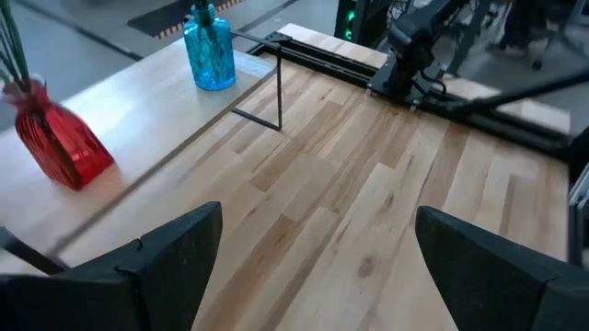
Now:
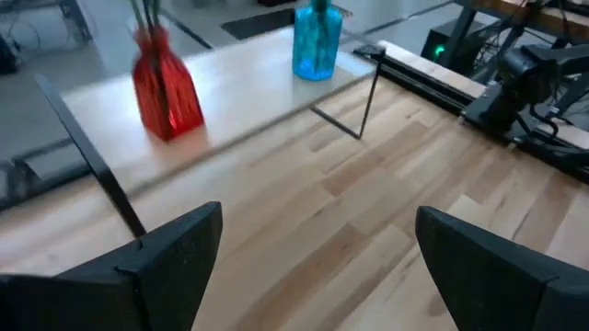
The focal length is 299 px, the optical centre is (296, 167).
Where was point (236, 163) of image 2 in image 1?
[164, 182]
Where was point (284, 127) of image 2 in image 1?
[206, 134]
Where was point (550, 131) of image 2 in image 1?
[441, 89]
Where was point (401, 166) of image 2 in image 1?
[321, 149]
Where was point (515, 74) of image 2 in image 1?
[402, 47]
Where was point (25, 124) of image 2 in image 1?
out of view
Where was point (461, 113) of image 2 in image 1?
[367, 86]
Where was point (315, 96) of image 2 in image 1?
[223, 105]
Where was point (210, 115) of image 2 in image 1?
[119, 151]
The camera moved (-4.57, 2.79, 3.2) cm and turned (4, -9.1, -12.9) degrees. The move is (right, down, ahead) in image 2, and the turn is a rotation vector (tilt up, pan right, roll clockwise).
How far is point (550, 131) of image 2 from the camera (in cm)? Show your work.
Match in image 1: (441, 89)
Lens distortion: small
Corrected for the turn = (441, 89) rotated by (-4, 9.1, 12.9) degrees = (516, 147)
Shift in x = 516 - 550 = -34 px
Pixels from centre = 516 - 296 = 220 px
Depth = (focal length × move right - pixels from centre × move ahead) / shift = (299 × (-4.57) - 220 × 3.2) / (-34) = (-1366.43 - 704) / (-34) = -2070.43 / (-34) = 60.9 cm
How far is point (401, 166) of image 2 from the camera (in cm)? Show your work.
Match in image 1: (321, 149)
Lens distortion: small
Corrected for the turn = (321, 149) rotated by (-4, 9.1, 12.9) degrees = (371, 181)
Shift in x = 371 - 401 = -30 px
Pixels from centre = 371 - 296 = 75 px
Depth = (focal length × move right - pixels from centre × move ahead) / shift = (299 × (-4.57) - 75 × 3.2) / (-30) = (-1366.43 - 240) / (-30) = -1606.43 / (-30) = 53.5 cm
